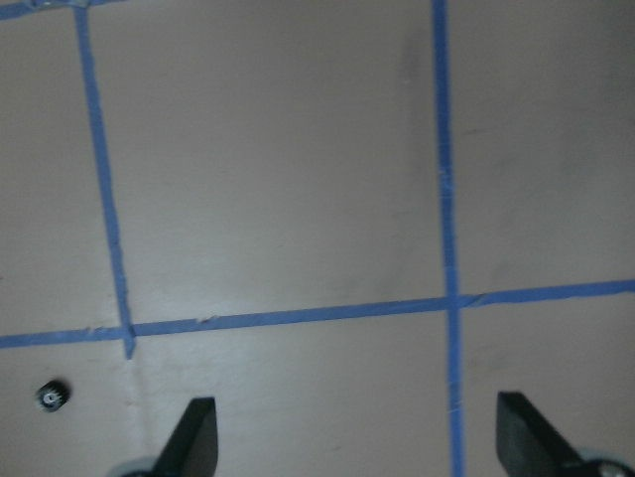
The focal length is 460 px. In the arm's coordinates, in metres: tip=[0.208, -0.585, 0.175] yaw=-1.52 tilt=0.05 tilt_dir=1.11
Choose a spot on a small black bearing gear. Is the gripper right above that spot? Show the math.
Small black bearing gear: at (52, 397)
Going straight down, the gripper lands at: (347, 294)
Gap right in the picture ≈ -0.233 m
Gap up in the picture ≈ -0.079 m
Picture right, in the arm's axes = (cos(yaw), sin(yaw)) = (cos(-1.52), sin(-1.52)) = (0.051, -0.999)
Picture up, in the arm's axes = (-sin(yaw), cos(yaw)) = (0.999, 0.051)
Move = gap right × picture right + gap up × picture up = -0.233 × (0.051, -0.999) + (-0.079) × (0.999, 0.051) = (-0.091, 0.229) m
Target = tip + move = (0.208, -0.585) + (-0.091, 0.229) = (0.117, -0.356) m
Length of the move = √((-0.091)² + 0.229²) = 0.246 m
Lined up (within 0.02 m)? 0.246 ≥ 0.02, so no
